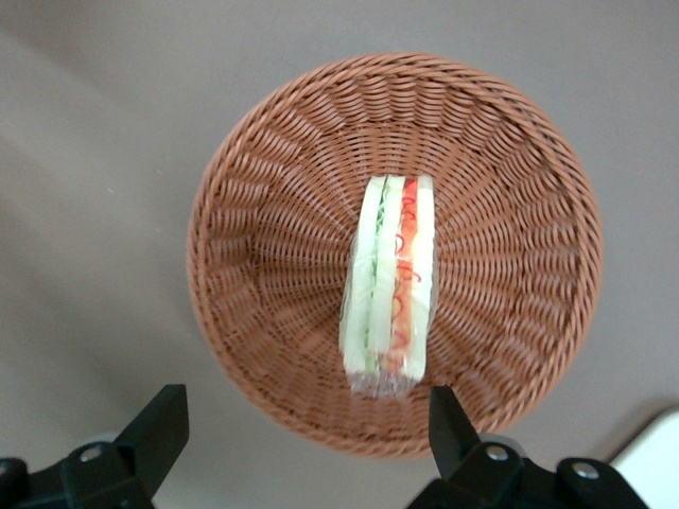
The tray near (649, 457) appears at a camera distance of 13.8in.
Comparing the sandwich near (388, 287) and the basket near (509, 191), the more distant object is the basket.
For the spot at pixel (594, 271) versus the spot at pixel (408, 171), closer to the camera is the spot at pixel (594, 271).
The depth of the spot at pixel (661, 198) is 12.6in.
The spot at pixel (307, 161) has a depth from the camera of 12.8in.
Straight-line distance, the spot at pixel (584, 223) to the sandwich near (388, 287): 5.5in.
Seen from the camera, the spot at pixel (522, 245) lies at a depth of 12.6in.
